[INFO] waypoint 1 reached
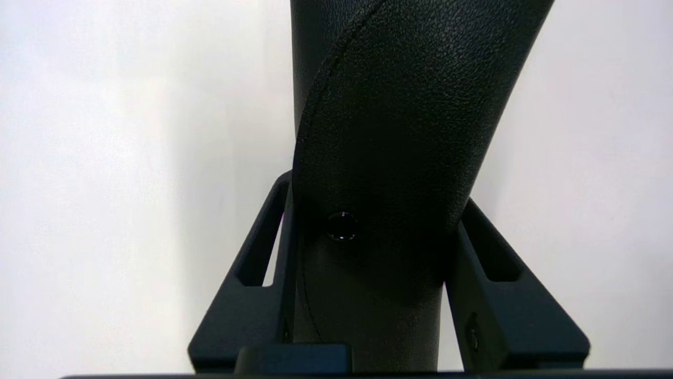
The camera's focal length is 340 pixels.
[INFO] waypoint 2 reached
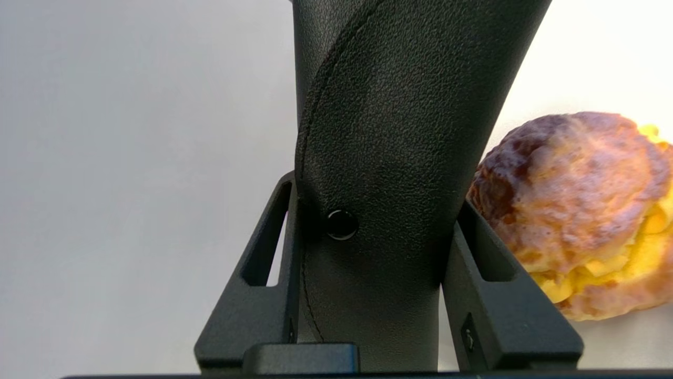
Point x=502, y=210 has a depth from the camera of 11.6 cm.
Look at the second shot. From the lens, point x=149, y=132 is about 21.9 cm away.
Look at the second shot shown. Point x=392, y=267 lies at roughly 9.3 cm from the camera.
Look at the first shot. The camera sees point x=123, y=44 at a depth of 13.3 cm.
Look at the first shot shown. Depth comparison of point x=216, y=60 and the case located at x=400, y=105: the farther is point x=216, y=60.
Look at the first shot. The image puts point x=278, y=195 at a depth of 12.0 cm.
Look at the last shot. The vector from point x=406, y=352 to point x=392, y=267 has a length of 3.7 cm.
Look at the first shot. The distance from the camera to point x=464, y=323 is 9.3 cm.
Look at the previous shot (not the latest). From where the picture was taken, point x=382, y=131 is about 8.7 cm away.
